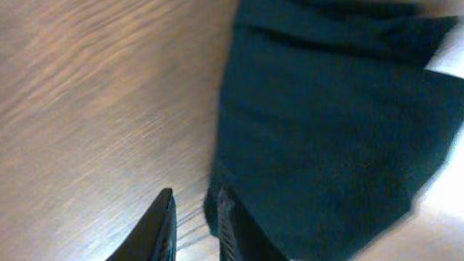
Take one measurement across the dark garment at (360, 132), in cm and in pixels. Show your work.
Actual span ≈ 17.0 cm
Edges: (219, 113), (449, 145)
Span in the image = √((449 - 219)² + (145 - 113)²) = 232 px
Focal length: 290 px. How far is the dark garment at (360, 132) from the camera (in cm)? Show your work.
Distance from the camera = focal length · actual span / span in the image = 290 · 17.0 / 232 = 21.2 cm
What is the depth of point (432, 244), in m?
0.244
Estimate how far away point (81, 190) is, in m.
0.239
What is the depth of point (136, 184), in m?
0.237
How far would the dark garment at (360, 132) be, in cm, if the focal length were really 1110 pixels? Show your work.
Distance from the camera = focal length · actual span / span in the image = 1110 · 17.0 / 232 = 81.3 cm
